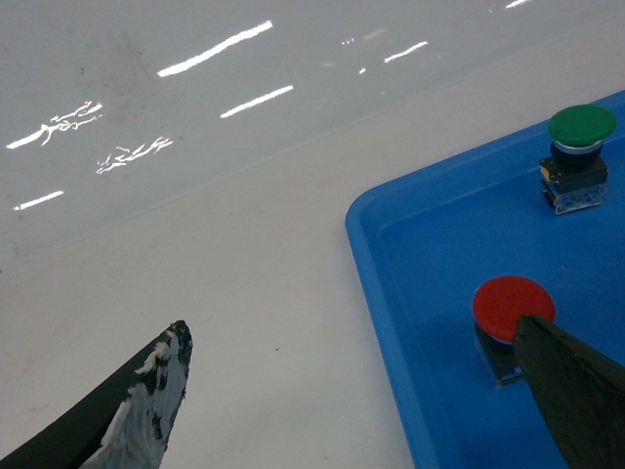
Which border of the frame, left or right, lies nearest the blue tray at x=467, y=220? Right.
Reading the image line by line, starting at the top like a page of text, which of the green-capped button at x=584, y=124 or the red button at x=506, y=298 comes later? The red button.
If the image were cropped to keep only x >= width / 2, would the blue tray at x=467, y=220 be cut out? No.
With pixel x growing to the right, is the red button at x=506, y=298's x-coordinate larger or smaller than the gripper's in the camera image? Larger.
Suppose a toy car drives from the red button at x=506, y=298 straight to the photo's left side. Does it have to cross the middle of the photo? Yes.
